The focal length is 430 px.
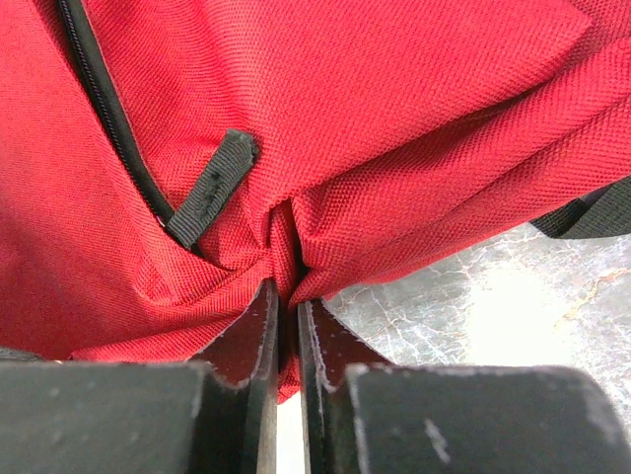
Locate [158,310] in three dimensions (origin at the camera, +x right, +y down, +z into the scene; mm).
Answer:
(-63, 29, 166)

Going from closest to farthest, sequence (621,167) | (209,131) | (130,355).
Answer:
(621,167), (209,131), (130,355)

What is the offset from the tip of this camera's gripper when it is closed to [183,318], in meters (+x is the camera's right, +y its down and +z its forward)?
(-0.042, 0.014, 0.013)

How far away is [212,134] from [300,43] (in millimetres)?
43

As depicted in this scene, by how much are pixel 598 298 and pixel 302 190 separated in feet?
0.537

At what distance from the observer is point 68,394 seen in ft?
0.105

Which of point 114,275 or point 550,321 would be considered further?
point 550,321

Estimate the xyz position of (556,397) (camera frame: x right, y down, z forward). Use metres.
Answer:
(0.019, 0.012, 0.034)

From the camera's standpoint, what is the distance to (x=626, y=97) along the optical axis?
109 mm

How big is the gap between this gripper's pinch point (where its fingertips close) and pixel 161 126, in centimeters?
7.3

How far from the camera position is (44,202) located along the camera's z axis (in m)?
0.190

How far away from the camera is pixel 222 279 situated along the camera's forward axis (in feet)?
0.472

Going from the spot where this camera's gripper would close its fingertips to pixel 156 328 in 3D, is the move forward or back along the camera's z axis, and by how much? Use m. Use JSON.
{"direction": "forward", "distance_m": 0.021}

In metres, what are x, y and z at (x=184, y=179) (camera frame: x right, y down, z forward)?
(-0.044, -0.019, 0.140)

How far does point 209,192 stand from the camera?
12.1 cm

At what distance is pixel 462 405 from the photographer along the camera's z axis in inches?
1.29

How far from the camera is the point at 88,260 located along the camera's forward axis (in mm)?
182

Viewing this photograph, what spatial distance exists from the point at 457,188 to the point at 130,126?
0.116 metres

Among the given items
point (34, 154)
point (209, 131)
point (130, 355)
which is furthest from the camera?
point (34, 154)

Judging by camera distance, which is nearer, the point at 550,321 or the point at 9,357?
the point at 9,357

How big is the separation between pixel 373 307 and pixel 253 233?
0.119 meters

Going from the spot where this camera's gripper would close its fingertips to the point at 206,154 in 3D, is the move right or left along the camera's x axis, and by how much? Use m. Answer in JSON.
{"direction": "left", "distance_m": 0.027}

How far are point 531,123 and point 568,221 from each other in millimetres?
67

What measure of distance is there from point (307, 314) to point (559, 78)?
0.086 m

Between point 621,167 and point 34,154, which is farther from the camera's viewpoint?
point 34,154

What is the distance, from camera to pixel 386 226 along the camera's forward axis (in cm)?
11.9

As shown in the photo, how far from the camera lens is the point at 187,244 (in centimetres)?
13.2
